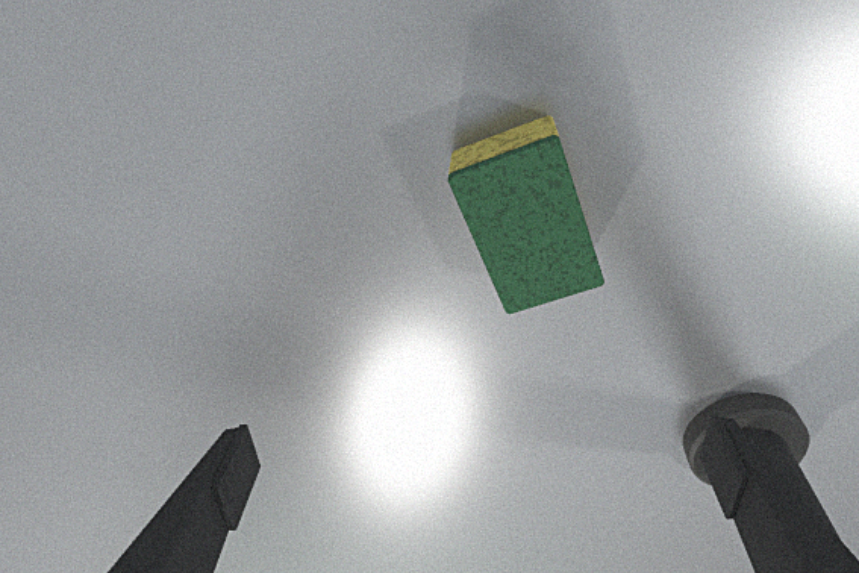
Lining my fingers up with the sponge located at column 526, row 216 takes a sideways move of 0.03 m to the right.
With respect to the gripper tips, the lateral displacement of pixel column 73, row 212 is 0.25 m to the left.
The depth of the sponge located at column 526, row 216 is 0.31 m.
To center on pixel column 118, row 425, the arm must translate left.
